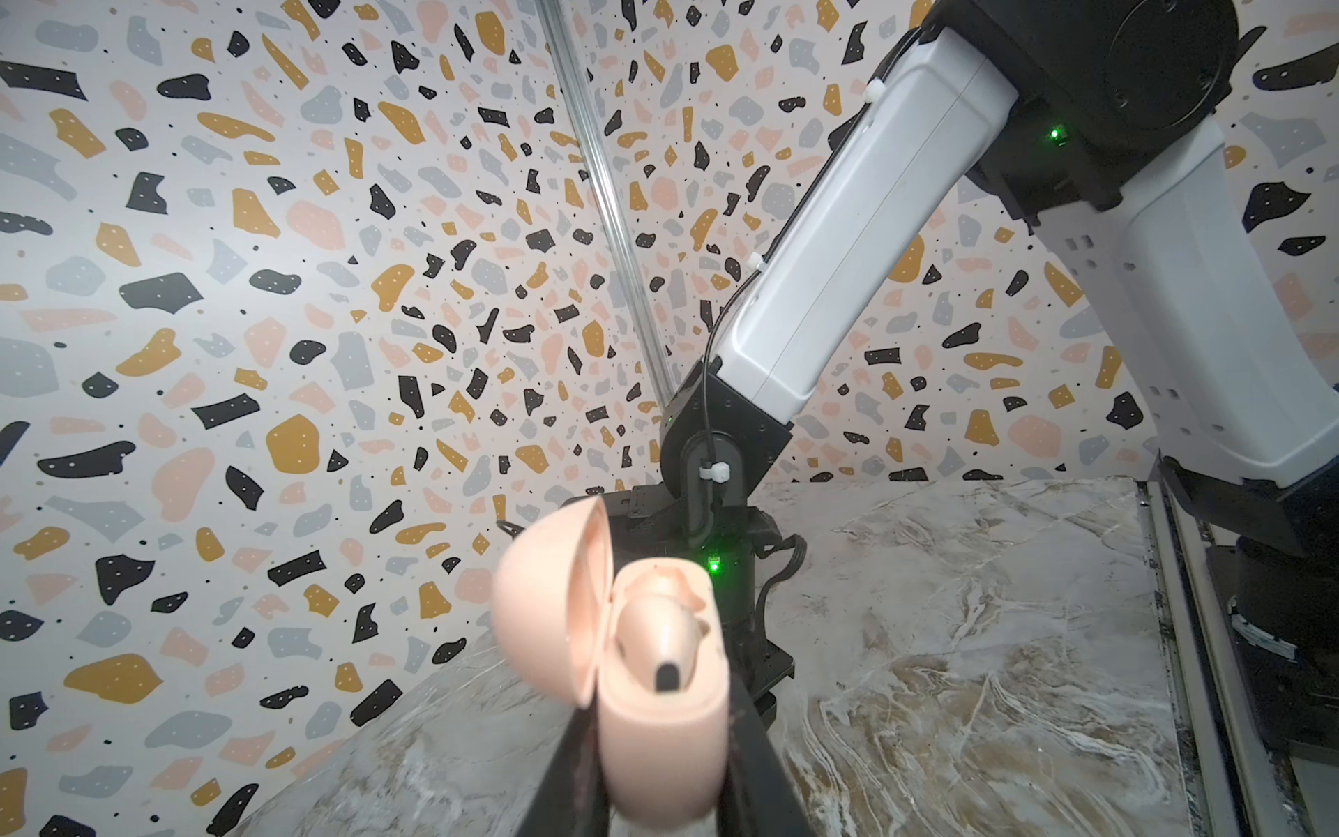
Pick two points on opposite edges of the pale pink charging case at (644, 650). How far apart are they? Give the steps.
Physical size: about 2.8 cm
Edge pixels: (571, 705), (713, 600)
Size in the image = sqrt((713 - 571)^2 + (705 - 600)^2) = 177 px
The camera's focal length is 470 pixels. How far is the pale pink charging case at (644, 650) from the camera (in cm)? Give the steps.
Depth = focal length * physical size / size in the image = 470 * 2.8 / 177 = 7.4 cm
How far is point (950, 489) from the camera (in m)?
0.644
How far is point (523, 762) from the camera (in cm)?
44.7
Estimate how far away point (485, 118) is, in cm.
75.5
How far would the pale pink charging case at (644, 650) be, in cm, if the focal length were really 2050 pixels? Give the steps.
Depth = focal length * physical size / size in the image = 2050 * 2.8 / 177 = 32.4 cm
